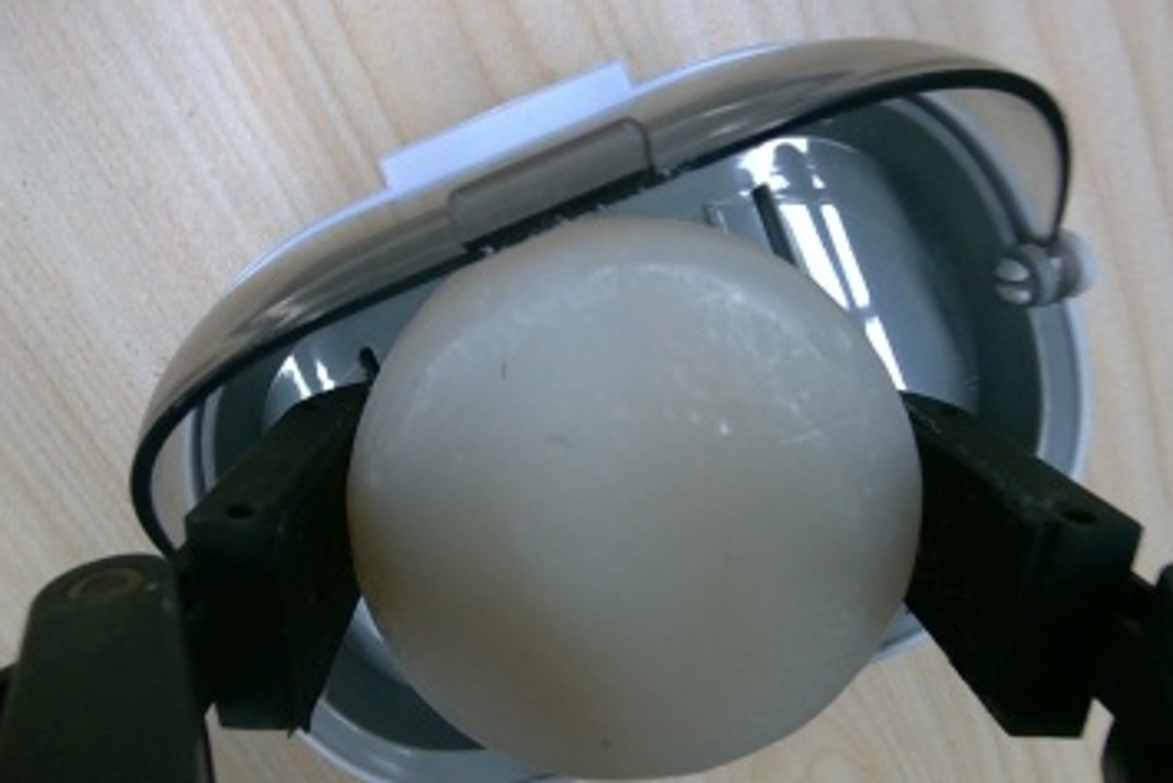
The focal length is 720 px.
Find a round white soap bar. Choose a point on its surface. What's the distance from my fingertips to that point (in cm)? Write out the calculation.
Where the fingertips would meet: at (610, 427), depth ≈ 11.2 cm
Round white soap bar: at (636, 467), depth ≈ 7.3 cm
Forward = object depth − fingertip depth = 7.3 − 11.2 = -3.9 cm
Right of the fingertips ≈ 0.0 cm
Down from the fingertips ≈ 0.2 cm
Straight-line distance = √(forward² + right² + down²) = √((-3.9)² + 0.0² + 0.2²) = 3.9 cm
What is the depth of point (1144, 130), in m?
0.143
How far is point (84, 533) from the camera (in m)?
0.147
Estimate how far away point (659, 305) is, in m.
0.071
